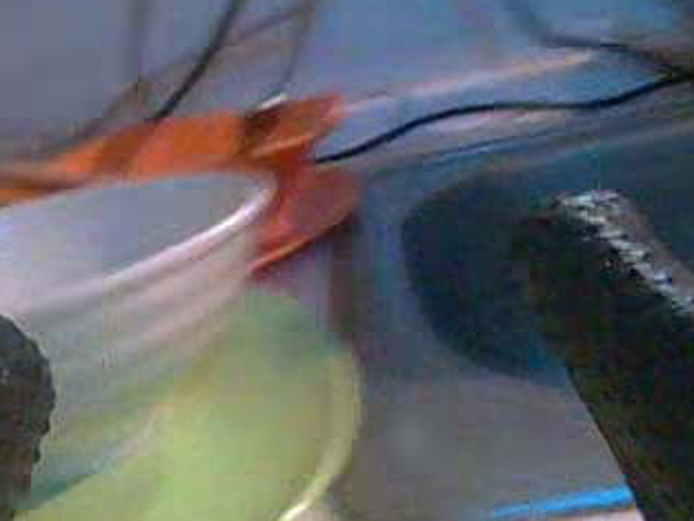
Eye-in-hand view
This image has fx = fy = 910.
(1) Verify: the spot at pixel [619, 74] has smaller depth from the camera than the spot at pixel [12, 359].
Solution: no
(2) Is the spot at pixel [308, 16] more than 10 inches from where the picture was taken?
Solution: yes
(3) Now determine: the spot at pixel [107, 408] or the spot at pixel [443, 67], which is farther from the camera?
Solution: The spot at pixel [443, 67] lies farther out.
(4) How far does the spot at pixel [659, 112] sit from the spot at pixel [107, 408]? (Unit: inches)
Solution: Estimated: 19.1 inches.
(5) Tell me how far it is between the spot at pixel [12, 359] and the spot at pixel [308, 16]. (Unit: inches)
Solution: Roughly 22.8 inches.
(6) what depth is the spot at pixel [659, 112] at
(Unit: inches)
Solution: It's roughly 24.8 inches from the lens.
(7) How far does the camera sit from the spot at pixel [650, 330]? (Unit: inches)
Solution: 3.3 inches from the camera.
